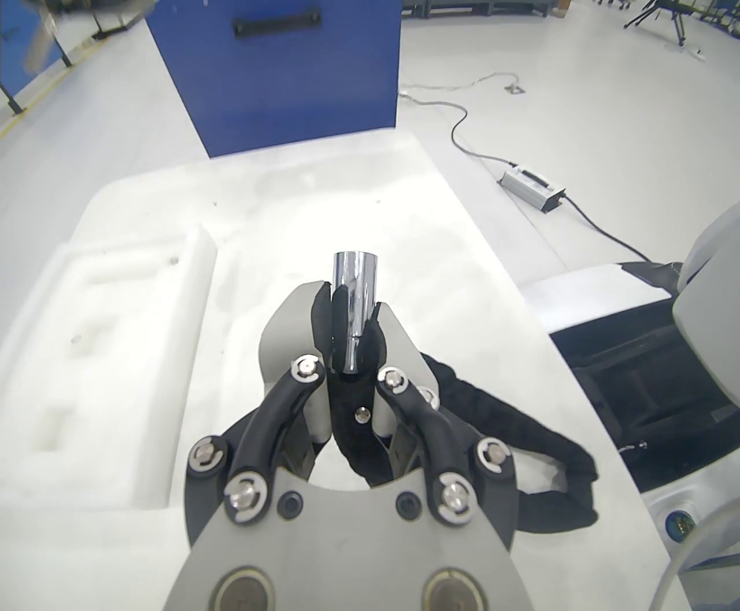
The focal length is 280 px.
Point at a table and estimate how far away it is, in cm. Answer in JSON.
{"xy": [439, 242], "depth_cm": 35.7}
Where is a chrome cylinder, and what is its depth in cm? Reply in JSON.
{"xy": [356, 279], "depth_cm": 10.9}
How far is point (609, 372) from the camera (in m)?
0.560
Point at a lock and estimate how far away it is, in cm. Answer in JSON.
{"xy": [352, 325], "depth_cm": 10.9}
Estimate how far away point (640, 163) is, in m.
1.414
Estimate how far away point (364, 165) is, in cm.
46.0
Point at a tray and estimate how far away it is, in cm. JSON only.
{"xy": [114, 346], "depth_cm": 26.4}
